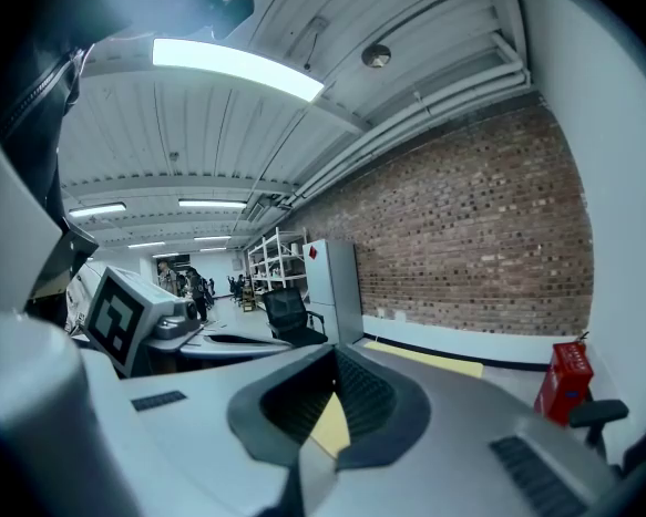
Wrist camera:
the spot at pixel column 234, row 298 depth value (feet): 17
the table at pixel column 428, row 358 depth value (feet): 2
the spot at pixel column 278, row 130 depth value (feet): 6
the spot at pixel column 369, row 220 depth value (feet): 7
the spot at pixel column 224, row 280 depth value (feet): 16
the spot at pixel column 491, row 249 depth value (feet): 4
